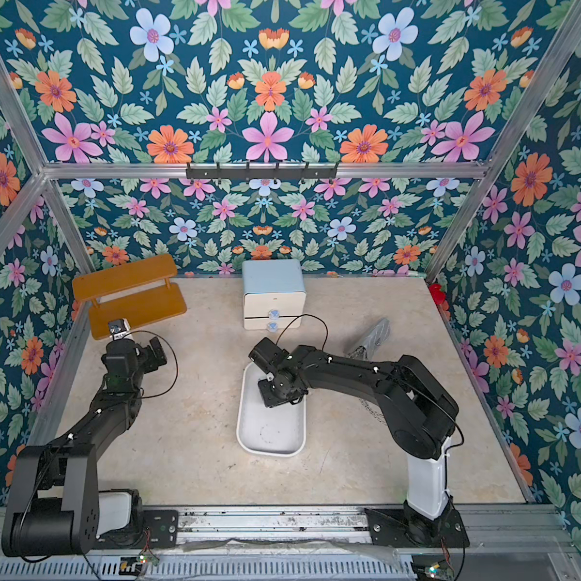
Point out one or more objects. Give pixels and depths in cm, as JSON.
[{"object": "orange wooden shelf", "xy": [168, 301], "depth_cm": 116.1}, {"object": "black hook rail", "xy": [307, 172], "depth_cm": 93.6}, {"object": "grey-blue drawer cabinet", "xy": [273, 293], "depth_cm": 96.4}, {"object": "red strawberry toy", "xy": [438, 296], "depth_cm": 119.2}]
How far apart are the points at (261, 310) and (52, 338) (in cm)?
62.5
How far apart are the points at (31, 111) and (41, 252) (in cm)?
35.2
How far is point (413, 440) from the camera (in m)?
0.510
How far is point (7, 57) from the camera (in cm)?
75.8
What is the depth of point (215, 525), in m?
0.764
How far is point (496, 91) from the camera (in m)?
0.815
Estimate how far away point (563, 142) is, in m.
0.754
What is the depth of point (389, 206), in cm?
105.6
